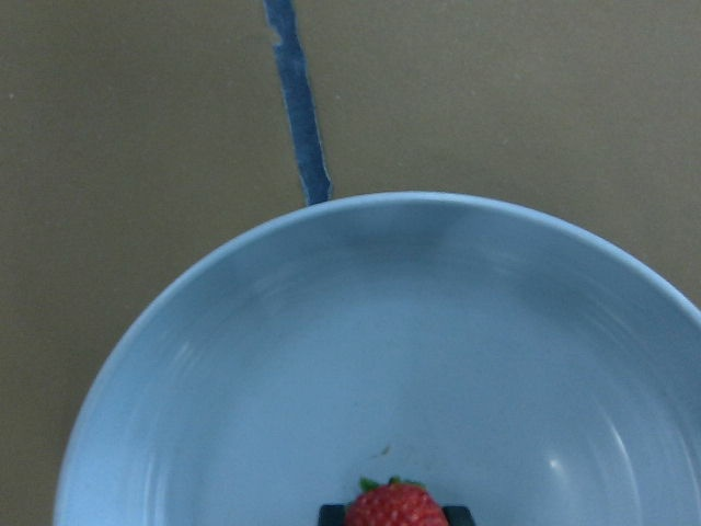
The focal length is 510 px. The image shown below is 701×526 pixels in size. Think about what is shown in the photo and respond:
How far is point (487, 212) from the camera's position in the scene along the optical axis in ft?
0.43

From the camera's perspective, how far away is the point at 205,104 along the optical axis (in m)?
0.17

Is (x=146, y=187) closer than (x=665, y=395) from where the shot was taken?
No

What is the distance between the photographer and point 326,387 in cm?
15.5

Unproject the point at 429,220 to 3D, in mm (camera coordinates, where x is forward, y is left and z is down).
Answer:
(138, -21, -11)

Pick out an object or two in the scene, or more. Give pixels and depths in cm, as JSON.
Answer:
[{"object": "strawberry", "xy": [395, 506], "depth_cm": 13.5}]

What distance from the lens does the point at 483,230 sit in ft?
0.45

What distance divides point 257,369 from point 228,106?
0.279ft

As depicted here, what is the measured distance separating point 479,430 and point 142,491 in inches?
4.03

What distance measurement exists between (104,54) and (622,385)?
194 millimetres

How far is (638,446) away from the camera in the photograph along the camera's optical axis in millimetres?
146

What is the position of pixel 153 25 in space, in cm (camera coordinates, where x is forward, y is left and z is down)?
(16.8, 6.6, -7.8)

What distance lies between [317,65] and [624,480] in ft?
0.51

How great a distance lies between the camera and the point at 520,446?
15.0 cm

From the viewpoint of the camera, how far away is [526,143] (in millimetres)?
157

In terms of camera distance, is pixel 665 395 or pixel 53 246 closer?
pixel 665 395

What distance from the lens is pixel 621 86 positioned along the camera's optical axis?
154 mm
